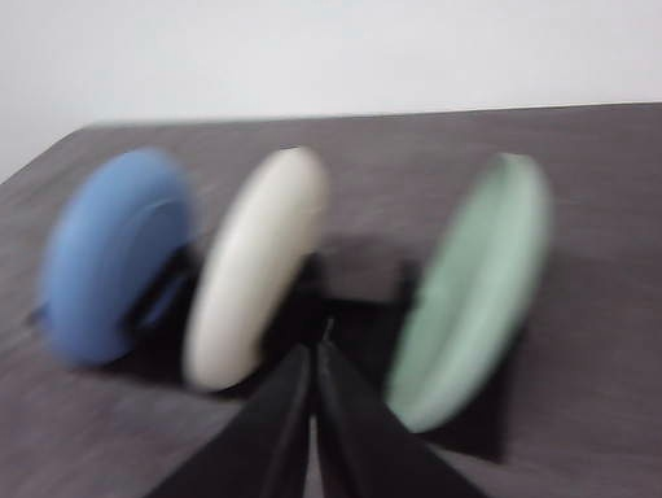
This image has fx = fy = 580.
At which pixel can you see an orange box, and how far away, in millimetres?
Not visible.

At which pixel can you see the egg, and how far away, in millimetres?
Not in frame.

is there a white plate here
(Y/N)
Y.

